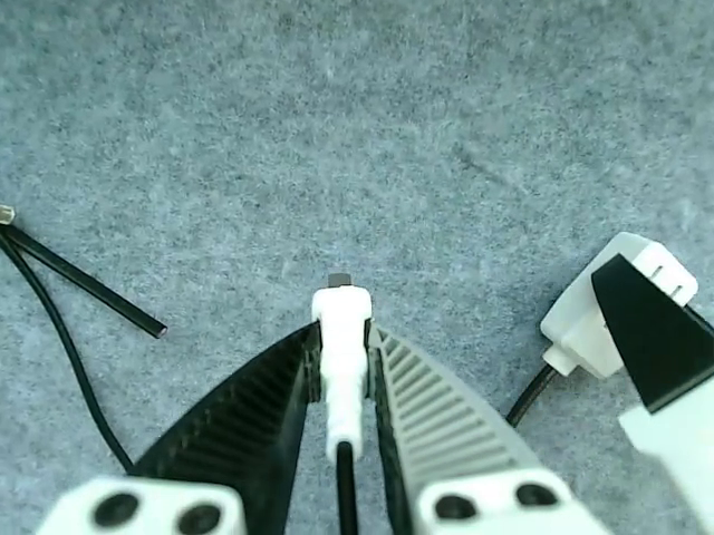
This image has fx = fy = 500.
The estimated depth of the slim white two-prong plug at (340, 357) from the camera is 5.0 inches.
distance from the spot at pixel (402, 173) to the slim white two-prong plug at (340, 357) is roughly 3.1 inches
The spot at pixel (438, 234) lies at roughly 7.3 inches from the camera.
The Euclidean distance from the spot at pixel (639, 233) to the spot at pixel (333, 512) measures 6.8 inches.
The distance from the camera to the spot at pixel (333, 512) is 8.9 inches.
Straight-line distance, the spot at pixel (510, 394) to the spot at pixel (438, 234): 3.0 inches.
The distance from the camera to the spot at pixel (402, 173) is 7.1 inches.
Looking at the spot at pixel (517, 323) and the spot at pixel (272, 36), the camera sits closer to the spot at pixel (272, 36).
